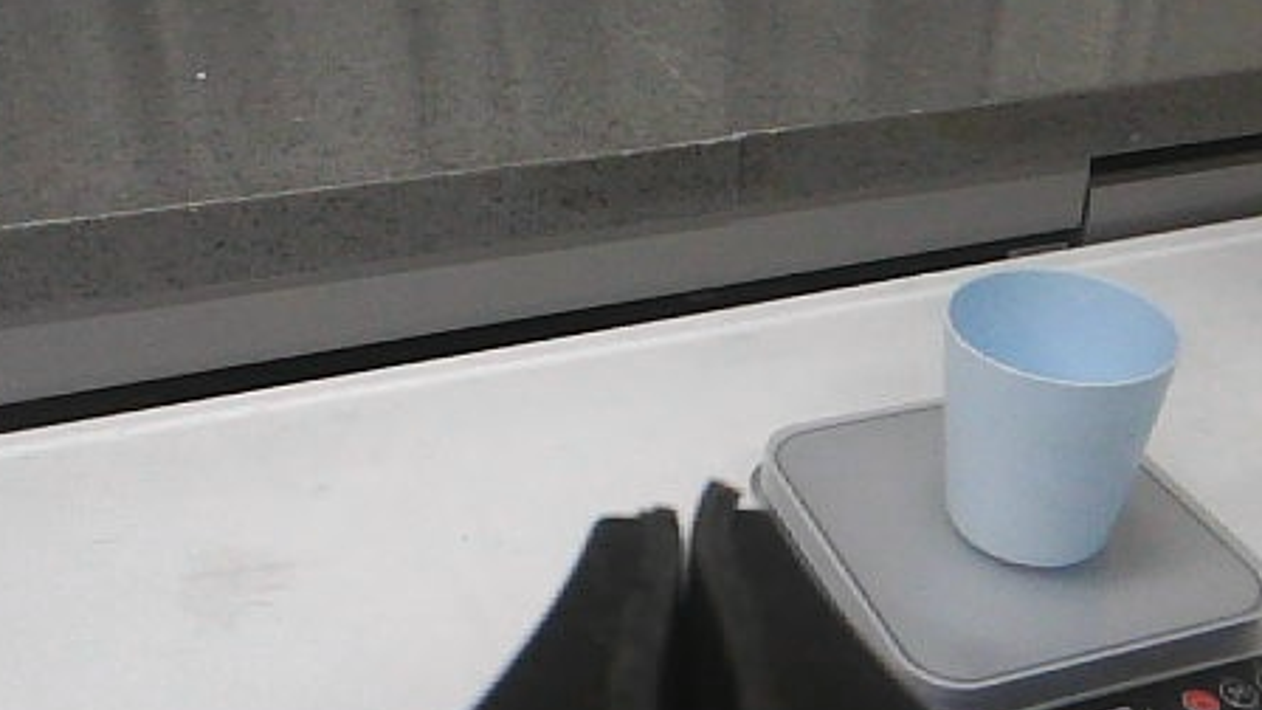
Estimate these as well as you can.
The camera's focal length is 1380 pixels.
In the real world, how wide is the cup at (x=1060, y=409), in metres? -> 0.065
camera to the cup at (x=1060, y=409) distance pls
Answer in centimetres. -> 42.9
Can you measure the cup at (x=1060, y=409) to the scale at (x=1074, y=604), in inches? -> 3.0
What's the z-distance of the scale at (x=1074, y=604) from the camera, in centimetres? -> 46.1
